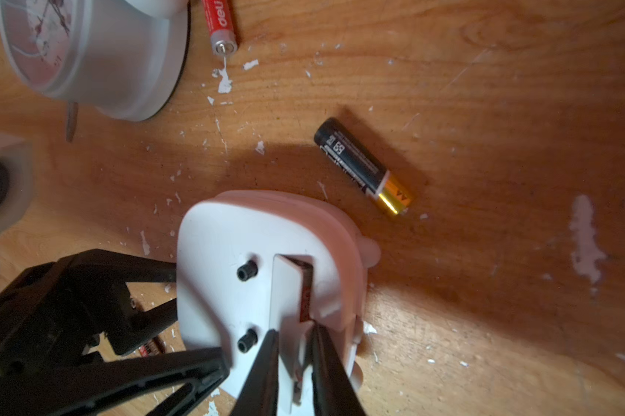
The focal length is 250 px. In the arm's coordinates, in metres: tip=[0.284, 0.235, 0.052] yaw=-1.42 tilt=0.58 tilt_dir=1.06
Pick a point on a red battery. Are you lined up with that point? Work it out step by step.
Red battery: at (224, 46)
Going straight down, the gripper lands at: (298, 342)
Offset right in the image ≈ -0.061 m
Offset up in the image ≈ 0.123 m
Image right, in the arm's axes = (cos(yaw), sin(yaw)) = (cos(-1.42), sin(-1.42)) = (0.150, -0.989)
Image up, in the arm's axes = (-sin(yaw), cos(yaw)) = (0.989, 0.150)
Move = offset right × image right + offset up × image up = -0.061 × (0.150, -0.989) + 0.123 × (0.989, 0.150) = (0.112, 0.079) m
Goal = tip + move = (0.284, 0.235) + (0.112, 0.079) = (0.396, 0.314) m
Distance to move = √(0.112² + 0.079²) = 0.137 m
Lined up (within 0.02 m)? 0.137 ≥ 0.02, so no
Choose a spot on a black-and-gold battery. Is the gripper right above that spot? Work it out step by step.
Black-and-gold battery: at (335, 140)
Going straight down, the gripper lands at: (298, 342)
Offset right in the image ≈ 0.004 m
Offset up in the image ≈ 0.073 m
Image right, in the arm's axes = (cos(yaw), sin(yaw)) = (cos(-1.42), sin(-1.42)) = (0.150, -0.989)
Image up, in the arm's axes = (-sin(yaw), cos(yaw)) = (0.989, 0.150)
Move = offset right × image right + offset up × image up = 0.004 × (0.150, -0.989) + 0.073 × (0.989, 0.150) = (0.073, 0.007) m
Goal = tip + move = (0.284, 0.235) + (0.073, 0.007) = (0.357, 0.242) m
Distance to move = √(0.073² + 0.007²) = 0.073 m
Lined up (within 0.02 m)? 0.073 ≥ 0.02, so no
